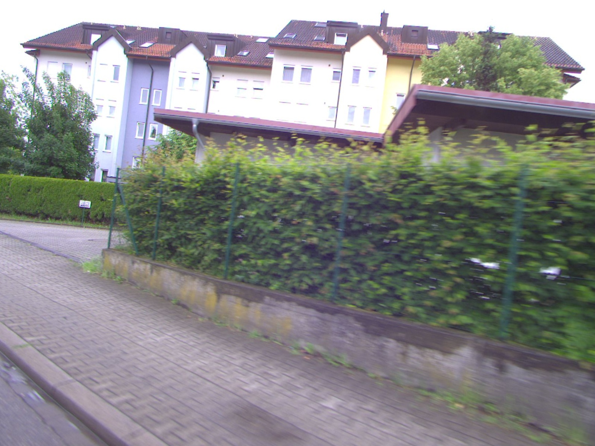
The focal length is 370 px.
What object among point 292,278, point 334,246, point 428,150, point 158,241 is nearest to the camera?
point 428,150

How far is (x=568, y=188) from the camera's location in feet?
10.4

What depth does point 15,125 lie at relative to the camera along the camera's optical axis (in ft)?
89.7

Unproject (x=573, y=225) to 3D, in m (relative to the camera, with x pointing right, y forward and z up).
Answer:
(2.71, 3.46, -0.02)

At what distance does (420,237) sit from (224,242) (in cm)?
305

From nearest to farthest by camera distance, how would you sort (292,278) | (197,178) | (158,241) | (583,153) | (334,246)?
(583,153) < (334,246) < (292,278) < (197,178) < (158,241)

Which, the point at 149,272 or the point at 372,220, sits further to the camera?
the point at 149,272

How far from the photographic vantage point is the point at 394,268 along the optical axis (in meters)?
4.09

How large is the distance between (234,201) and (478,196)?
316 centimetres

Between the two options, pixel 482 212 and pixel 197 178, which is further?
pixel 197 178

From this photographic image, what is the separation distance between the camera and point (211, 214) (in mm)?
5834

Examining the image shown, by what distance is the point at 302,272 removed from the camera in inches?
190

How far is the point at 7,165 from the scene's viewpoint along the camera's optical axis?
27.6 m

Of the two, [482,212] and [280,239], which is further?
[280,239]

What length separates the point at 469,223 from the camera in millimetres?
3646

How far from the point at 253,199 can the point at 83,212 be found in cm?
1599

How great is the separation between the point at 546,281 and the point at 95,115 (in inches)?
1394

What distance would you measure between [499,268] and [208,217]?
4220 millimetres

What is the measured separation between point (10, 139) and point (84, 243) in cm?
1826

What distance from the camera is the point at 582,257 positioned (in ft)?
10.0

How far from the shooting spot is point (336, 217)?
464 cm

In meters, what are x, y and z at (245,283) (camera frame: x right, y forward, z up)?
(-0.74, 5.35, -0.85)

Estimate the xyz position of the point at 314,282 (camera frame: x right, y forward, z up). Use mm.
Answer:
(226, 4725, -740)
